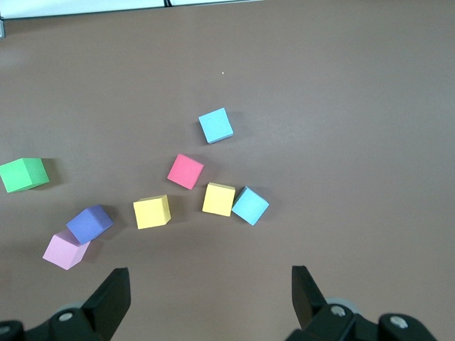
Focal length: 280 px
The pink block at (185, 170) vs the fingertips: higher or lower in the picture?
In the picture, the pink block at (185, 170) appears higher than the fingertips.
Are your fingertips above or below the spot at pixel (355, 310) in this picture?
In the picture, the fingertips are above the spot at pixel (355, 310).
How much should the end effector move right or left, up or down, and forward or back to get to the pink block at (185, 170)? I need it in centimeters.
Expressed in the hand's own frame, the displacement to the pink block at (185, 170) is 7.9 centimetres to the left, 1.0 centimetres up and 44.2 centimetres forward.
